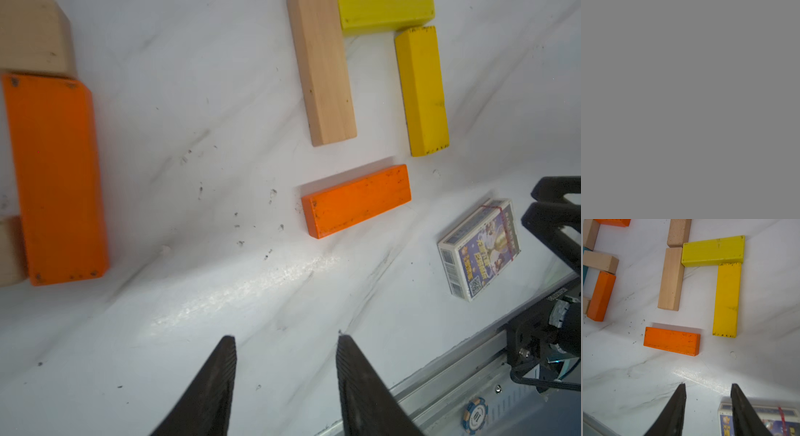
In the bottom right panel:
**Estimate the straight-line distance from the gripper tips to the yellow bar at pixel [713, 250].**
That's about 16.1 centimetres.

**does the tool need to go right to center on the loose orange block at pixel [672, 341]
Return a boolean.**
False

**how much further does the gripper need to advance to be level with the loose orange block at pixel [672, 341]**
8.4 centimetres in the pointing direction.

